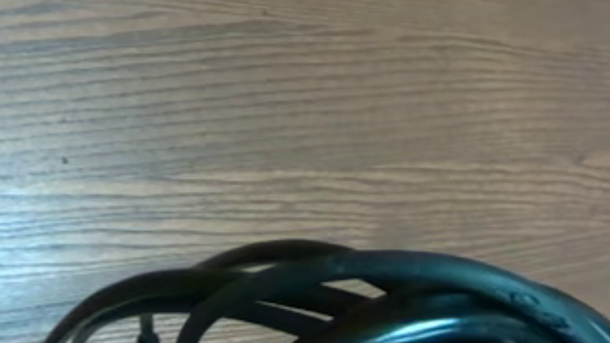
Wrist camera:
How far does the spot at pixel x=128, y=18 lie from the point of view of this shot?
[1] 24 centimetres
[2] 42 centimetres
[2]
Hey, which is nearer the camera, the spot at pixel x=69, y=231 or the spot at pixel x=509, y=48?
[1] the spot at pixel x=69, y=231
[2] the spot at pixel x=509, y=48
[1]
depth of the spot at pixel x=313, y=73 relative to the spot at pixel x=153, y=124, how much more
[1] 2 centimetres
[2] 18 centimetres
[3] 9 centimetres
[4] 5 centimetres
[3]
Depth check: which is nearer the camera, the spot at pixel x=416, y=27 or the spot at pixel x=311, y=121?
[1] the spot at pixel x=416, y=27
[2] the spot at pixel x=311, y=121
[2]
